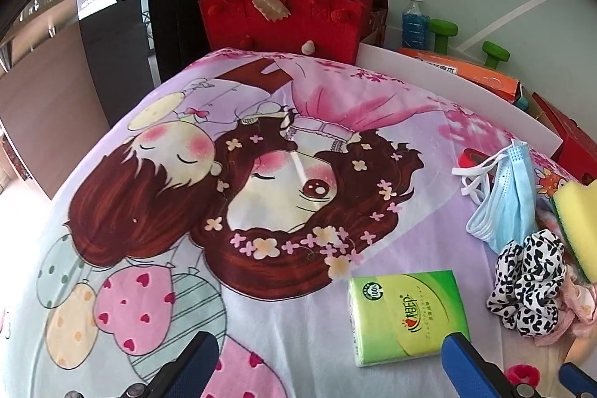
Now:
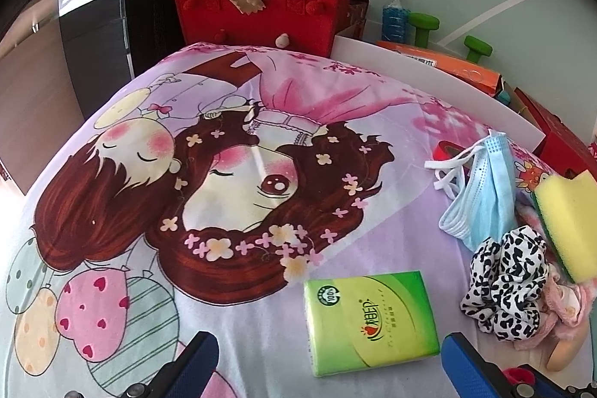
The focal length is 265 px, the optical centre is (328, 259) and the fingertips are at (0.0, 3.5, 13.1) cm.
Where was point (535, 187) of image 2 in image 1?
[554, 193]
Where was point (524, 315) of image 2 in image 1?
[545, 311]
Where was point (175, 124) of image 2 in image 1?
[213, 128]
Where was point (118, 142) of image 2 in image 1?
[156, 144]
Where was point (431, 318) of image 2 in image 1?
[463, 312]
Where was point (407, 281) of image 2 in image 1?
[441, 278]
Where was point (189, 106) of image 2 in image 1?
[226, 111]
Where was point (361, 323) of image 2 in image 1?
[402, 316]
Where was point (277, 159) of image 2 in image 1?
[316, 164]
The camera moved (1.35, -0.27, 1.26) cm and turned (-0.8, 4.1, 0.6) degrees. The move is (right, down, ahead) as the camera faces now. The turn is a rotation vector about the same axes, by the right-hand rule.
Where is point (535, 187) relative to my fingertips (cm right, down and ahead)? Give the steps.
Same point in image 1: (554, 193)
Lens distortion: too large to triangulate
Depth ≈ 14.4 cm
Right of the camera ≈ 15.1 cm
Down from the camera ≈ -5.2 cm
From the fingertips = (right, down, depth) − fingertips = (15.1, -5.2, 14.4) − (0.0, 3.5, 13.1) = (15.1, -8.7, 1.3) cm
Between the fingers? no
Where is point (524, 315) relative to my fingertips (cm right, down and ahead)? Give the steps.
Same point in image 1: (545, 311)
Lens distortion: too large to triangulate
Depth ≈ 11.2 cm
Right of the camera ≈ 10.7 cm
Down from the camera ≈ 3.1 cm
From the fingertips = (right, down, depth) − fingertips = (10.7, 3.1, 11.2) − (0.0, 3.5, 13.1) = (10.7, -0.4, -1.9) cm
Between the fingers? no
